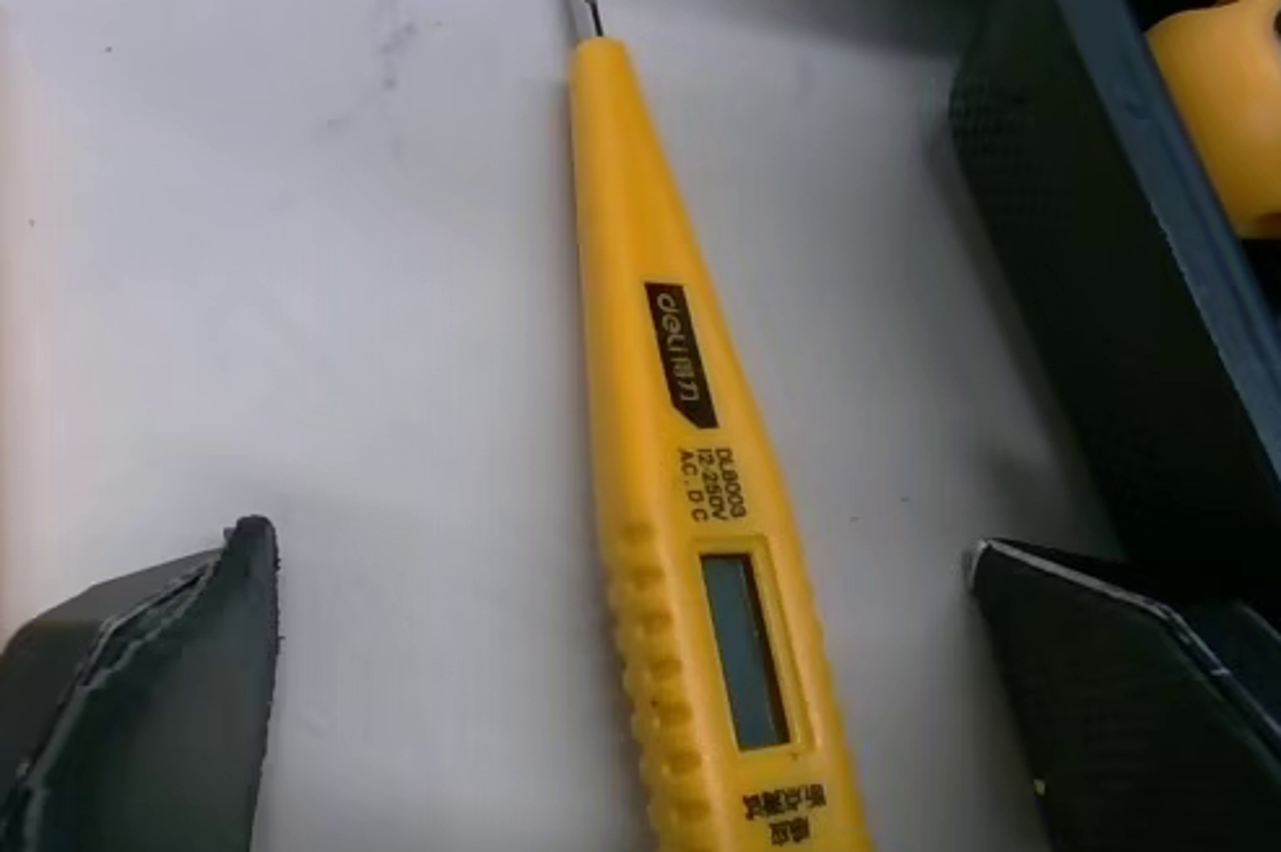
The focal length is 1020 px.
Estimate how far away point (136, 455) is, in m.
0.104
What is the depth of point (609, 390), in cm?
9.7
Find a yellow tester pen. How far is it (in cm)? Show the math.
Position in the image: (723, 666)
Edge pixels: (610, 581), (795, 540)
Size in the image = √((795 − 610)² + (581 − 540)²) = 189 px
Physical size ≈ 1.7 cm
Depth = focal length × physical size ÷ size in the image = 1020 × 1.7 ÷ 189 = 9.2 cm
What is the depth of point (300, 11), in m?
0.122
